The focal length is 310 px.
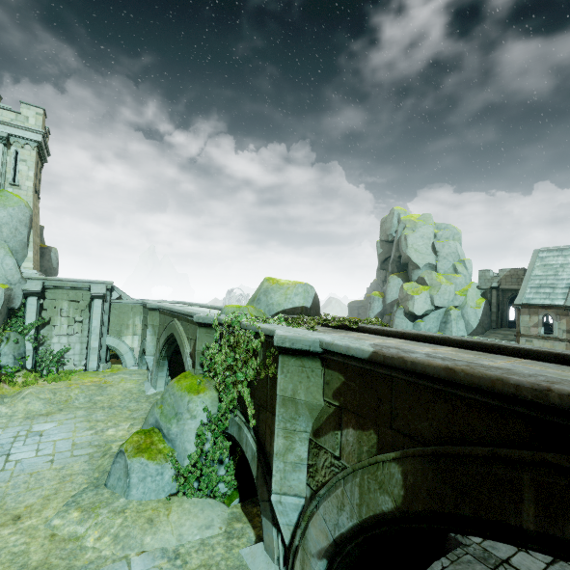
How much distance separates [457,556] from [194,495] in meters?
6.54

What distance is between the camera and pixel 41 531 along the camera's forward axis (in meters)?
6.97

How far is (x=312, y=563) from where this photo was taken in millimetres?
5386

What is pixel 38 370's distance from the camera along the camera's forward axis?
60.7 feet

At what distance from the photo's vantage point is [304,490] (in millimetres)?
5886

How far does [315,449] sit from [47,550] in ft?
20.9

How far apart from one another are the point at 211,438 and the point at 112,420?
742cm

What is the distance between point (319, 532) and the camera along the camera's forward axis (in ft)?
17.3

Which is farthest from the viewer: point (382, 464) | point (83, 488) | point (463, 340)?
point (83, 488)

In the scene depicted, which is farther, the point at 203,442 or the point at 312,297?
the point at 312,297

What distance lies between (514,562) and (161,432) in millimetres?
9325

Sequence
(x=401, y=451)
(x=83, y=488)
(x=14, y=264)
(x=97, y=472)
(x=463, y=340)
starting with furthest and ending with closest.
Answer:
(x=14, y=264) > (x=97, y=472) > (x=83, y=488) > (x=463, y=340) > (x=401, y=451)

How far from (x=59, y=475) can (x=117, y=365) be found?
14533 mm

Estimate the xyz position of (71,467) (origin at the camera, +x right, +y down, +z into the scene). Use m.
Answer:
(-6.79, 5.82, 9.59)

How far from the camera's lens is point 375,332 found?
29.4ft

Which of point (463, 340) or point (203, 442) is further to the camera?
point (203, 442)

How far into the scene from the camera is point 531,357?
19.4ft

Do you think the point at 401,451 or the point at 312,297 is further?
the point at 312,297

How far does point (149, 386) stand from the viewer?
17.7 metres

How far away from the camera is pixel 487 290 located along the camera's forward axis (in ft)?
124

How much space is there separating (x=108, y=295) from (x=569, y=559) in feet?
77.7

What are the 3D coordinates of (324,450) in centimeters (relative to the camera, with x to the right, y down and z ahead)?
(70, 298, 553)

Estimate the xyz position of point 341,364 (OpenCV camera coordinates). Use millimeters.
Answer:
(975, 1372, 5331)
